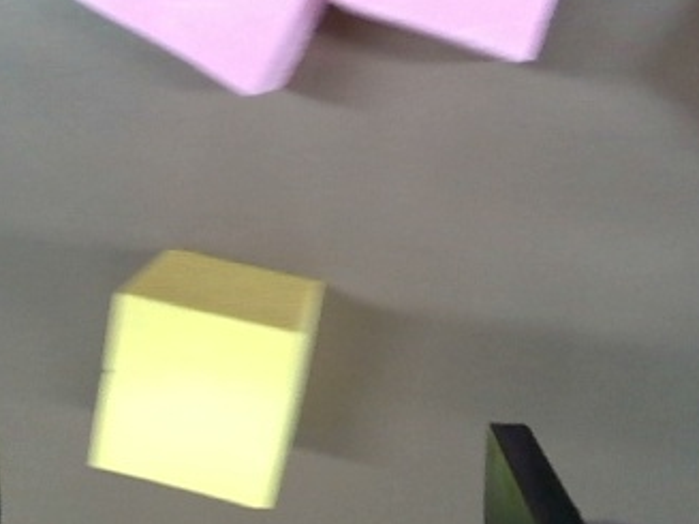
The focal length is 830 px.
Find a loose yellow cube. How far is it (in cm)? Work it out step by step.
Location: (204, 377)
Edge pixels: (175, 486), (227, 261)
Span in pixels = sqrt((227 - 175)^2 + (486 - 261)^2) = 231 px
True span: about 8.1 cm
Distance from the camera = focal length * true span / span in pixels = 830 * 8.1 / 231 = 29.1 cm
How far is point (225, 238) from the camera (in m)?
0.324
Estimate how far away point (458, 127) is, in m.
0.306
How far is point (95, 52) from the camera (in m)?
0.321
